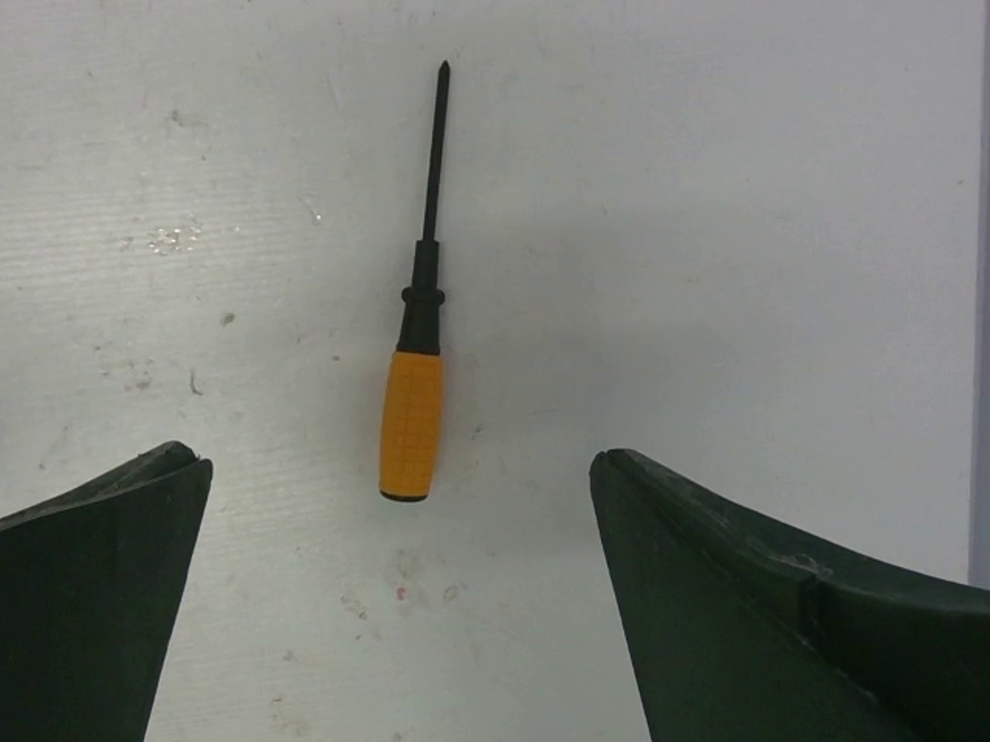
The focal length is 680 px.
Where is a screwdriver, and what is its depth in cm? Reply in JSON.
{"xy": [412, 401], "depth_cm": 24.6}
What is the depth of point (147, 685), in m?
0.118
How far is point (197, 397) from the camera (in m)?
0.257
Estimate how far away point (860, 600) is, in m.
0.064
